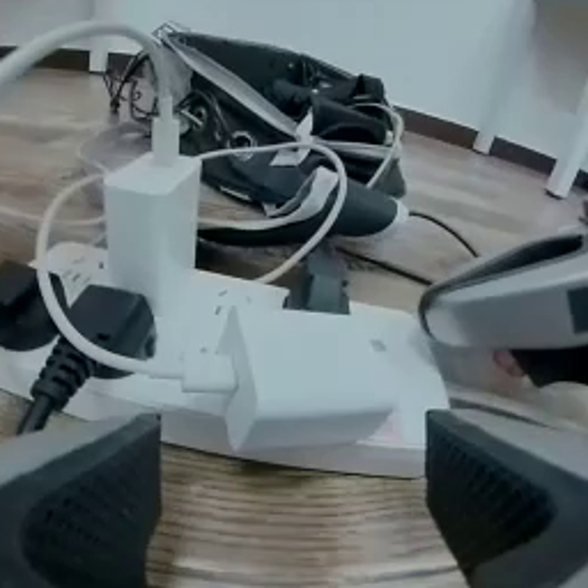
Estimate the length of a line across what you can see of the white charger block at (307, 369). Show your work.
Real size ≈ 4.6 cm
Edge pixels: (302, 314), (314, 444)
Size in pixels = √((314 − 302)² + (444 − 314)²) = 131 px
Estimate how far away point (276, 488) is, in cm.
12.5
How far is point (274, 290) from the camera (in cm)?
19.6
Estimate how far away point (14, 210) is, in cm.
25.9
